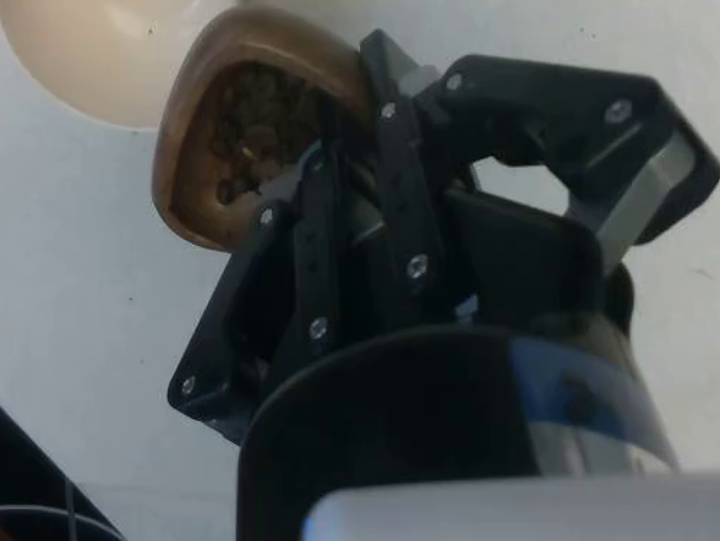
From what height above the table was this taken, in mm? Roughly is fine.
393 mm
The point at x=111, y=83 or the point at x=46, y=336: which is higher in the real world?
the point at x=111, y=83
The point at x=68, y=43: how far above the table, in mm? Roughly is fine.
28 mm
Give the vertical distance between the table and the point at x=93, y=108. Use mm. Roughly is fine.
52 mm
